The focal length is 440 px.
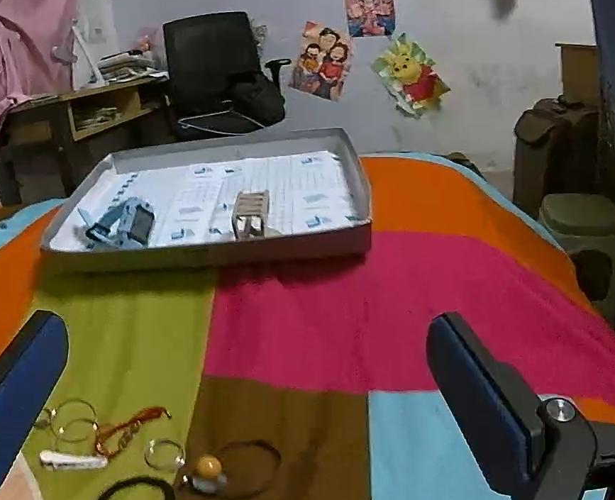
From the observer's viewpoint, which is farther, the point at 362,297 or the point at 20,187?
the point at 20,187

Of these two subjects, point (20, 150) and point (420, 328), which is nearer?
point (420, 328)

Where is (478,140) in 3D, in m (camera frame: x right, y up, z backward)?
(0.932, 0.555, -2.163)

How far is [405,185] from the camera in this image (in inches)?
20.19

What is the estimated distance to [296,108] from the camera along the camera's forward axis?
2.17 m

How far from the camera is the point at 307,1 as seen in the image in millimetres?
1925

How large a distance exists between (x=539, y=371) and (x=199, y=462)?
0.873ft

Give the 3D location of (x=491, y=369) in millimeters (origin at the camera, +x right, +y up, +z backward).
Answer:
(40, -26, -86)

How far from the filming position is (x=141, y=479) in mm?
271

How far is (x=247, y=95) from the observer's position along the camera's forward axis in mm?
1669

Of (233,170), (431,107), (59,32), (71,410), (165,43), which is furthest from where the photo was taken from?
(431,107)

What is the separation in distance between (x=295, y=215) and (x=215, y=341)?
0.16 meters

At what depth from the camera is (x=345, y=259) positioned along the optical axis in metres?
0.41

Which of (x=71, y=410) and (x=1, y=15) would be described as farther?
(x=1, y=15)

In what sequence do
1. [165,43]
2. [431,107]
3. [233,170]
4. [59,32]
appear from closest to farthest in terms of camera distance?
[233,170], [59,32], [165,43], [431,107]

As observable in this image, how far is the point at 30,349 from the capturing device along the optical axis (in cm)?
8.2

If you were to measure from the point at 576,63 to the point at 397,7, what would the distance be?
1019 mm

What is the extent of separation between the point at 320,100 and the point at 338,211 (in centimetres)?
183.7

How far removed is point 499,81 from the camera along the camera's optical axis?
6.623 ft

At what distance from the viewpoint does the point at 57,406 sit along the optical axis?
0.32m

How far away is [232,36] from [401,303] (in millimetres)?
1919

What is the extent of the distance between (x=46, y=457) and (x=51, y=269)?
0.679 ft

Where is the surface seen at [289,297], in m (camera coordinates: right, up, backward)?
(-0.016, -0.042, -0.388)
